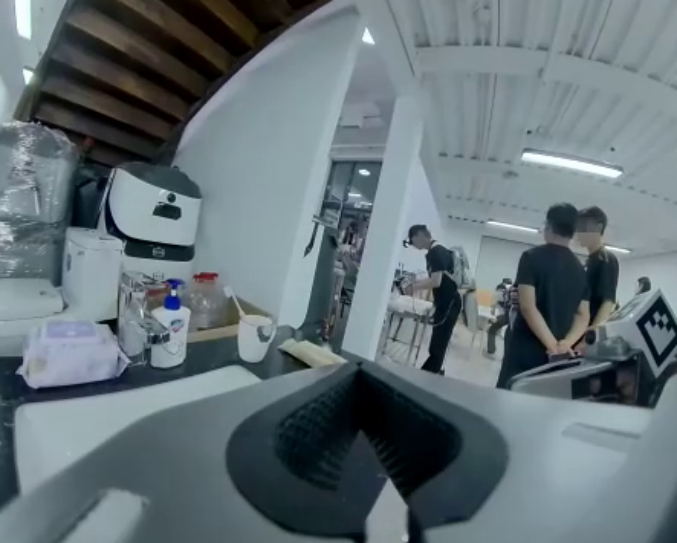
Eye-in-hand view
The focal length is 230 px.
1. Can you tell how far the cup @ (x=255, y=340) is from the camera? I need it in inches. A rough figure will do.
Roughly 20 in.
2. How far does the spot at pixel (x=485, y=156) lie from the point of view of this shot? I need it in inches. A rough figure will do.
105 in.
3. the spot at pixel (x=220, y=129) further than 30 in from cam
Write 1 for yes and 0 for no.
1
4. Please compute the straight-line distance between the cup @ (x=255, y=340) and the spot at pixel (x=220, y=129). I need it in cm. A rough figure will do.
Straight line: 176 cm.
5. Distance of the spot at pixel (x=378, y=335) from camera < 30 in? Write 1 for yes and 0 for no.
0
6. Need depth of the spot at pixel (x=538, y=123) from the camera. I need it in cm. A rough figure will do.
It's about 163 cm away.
